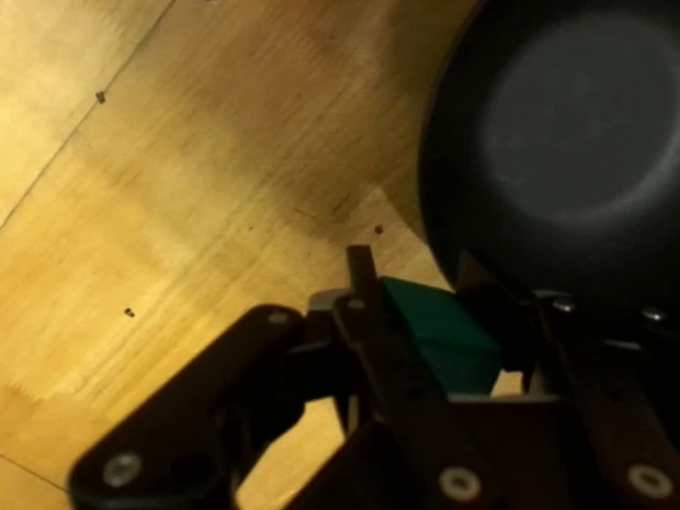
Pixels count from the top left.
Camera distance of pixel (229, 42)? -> 24.0cm.
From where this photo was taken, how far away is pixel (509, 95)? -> 24.1cm.
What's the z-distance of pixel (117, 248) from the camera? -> 27.5cm.
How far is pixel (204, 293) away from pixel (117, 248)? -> 5.1cm.
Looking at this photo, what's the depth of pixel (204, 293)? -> 28.6cm.
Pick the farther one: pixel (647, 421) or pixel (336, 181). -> Pixel (336, 181).
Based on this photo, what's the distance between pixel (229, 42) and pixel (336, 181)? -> 8.2cm.
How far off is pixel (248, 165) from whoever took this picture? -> 26.0cm.
